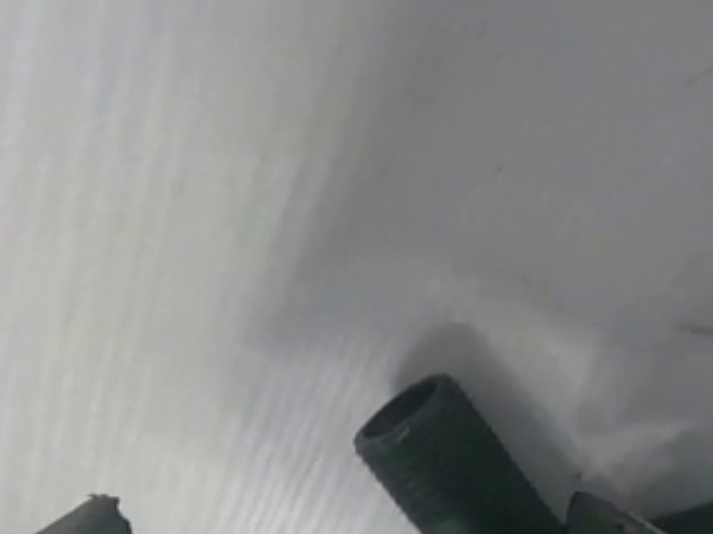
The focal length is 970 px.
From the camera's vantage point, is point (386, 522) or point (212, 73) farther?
point (386, 522)

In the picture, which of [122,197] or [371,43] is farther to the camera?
[122,197]

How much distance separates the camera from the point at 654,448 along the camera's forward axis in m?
0.164

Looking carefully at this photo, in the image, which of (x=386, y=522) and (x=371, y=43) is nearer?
(x=371, y=43)

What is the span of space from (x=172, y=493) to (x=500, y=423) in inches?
2.85

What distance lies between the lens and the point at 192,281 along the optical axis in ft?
0.579

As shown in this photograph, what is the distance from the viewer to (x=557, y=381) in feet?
0.538

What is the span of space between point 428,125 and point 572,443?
2.38 inches

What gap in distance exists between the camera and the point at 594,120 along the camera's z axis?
0.146 metres

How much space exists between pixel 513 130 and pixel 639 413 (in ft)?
0.172

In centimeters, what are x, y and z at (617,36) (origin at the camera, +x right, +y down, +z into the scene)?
(3.7, -3.2, 14.1)

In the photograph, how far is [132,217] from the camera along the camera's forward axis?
0.175m

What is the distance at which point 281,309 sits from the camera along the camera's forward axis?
17.4 centimetres

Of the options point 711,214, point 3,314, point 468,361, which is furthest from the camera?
point 3,314

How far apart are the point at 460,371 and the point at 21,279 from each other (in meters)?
0.086

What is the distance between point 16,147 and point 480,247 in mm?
84

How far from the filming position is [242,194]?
167 millimetres

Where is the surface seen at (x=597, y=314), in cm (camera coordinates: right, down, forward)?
(3.9, 0.8, 15.8)

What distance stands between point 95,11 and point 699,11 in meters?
0.092

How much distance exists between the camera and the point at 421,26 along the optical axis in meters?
0.148

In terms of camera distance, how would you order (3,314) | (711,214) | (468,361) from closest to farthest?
(711,214), (468,361), (3,314)

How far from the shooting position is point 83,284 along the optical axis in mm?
183

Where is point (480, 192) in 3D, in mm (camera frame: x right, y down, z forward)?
(19, -11, 155)
